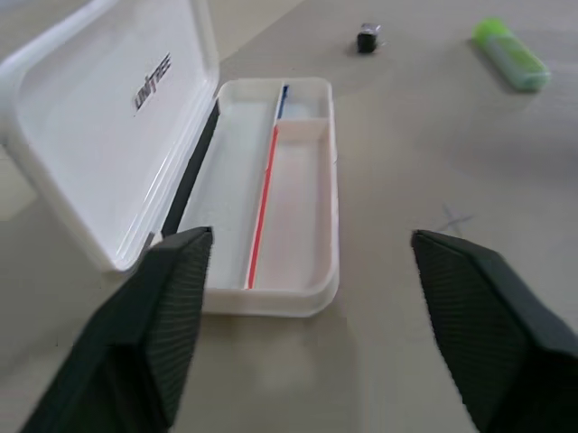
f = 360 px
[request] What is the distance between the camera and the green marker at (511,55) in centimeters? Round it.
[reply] Roughly 27cm from the viewpoint.
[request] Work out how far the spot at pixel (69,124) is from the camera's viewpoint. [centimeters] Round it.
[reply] About 12cm from the camera.
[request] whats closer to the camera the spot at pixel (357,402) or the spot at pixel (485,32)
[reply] The spot at pixel (357,402) is nearer.
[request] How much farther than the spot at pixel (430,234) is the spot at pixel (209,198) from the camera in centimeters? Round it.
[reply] 11cm, approximately.
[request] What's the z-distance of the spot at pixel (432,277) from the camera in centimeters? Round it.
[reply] That's 9cm.
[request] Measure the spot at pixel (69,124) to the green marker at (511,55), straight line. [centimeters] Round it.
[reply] I get 31cm.
